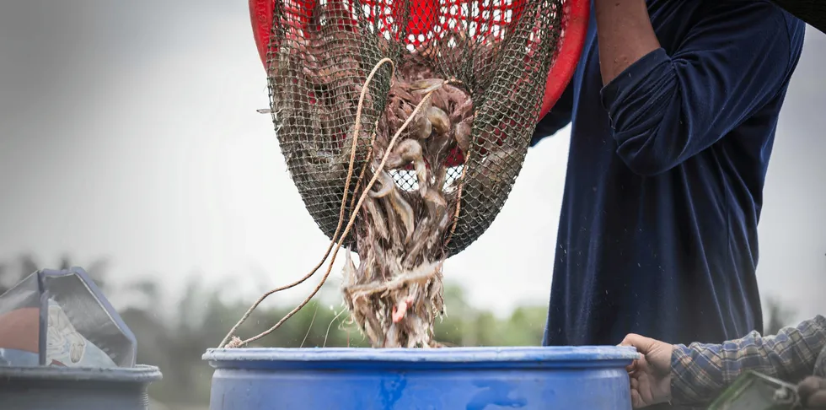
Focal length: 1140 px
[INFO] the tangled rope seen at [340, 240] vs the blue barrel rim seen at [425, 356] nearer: blue barrel rim
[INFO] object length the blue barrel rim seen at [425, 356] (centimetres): 55
